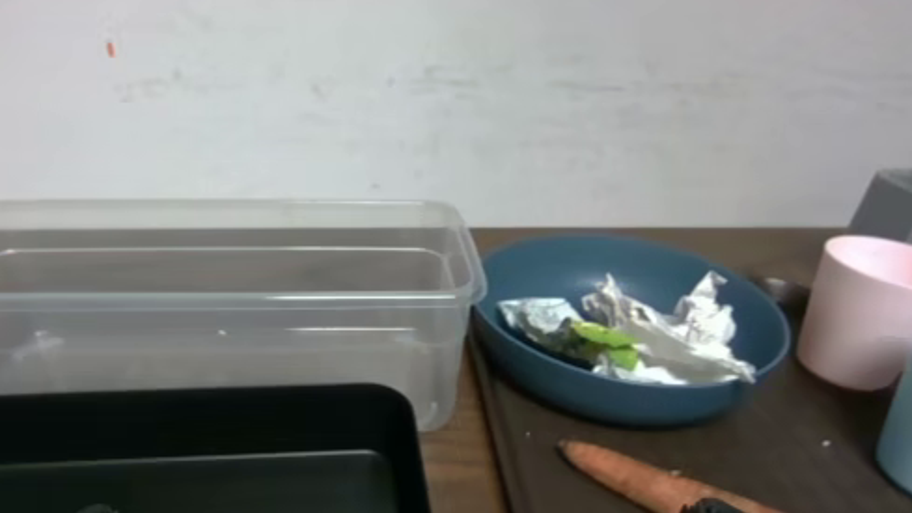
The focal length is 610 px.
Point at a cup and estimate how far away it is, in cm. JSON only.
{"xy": [866, 336], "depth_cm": 37.3}
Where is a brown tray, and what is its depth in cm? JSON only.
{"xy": [782, 452], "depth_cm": 34.7}
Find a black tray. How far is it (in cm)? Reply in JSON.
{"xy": [260, 480], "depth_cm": 32.0}
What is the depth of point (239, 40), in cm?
52.7
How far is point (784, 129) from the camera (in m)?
0.599
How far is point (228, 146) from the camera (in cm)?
57.3
